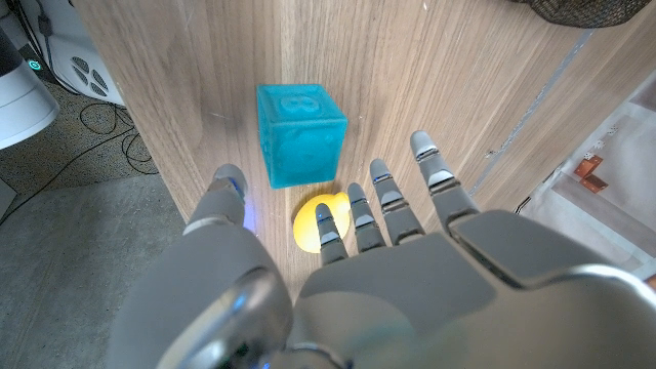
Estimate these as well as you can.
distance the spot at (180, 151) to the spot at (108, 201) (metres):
1.21
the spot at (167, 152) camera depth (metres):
0.19
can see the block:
YES
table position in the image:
(431, 62)
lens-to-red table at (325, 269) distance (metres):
no red table in this image
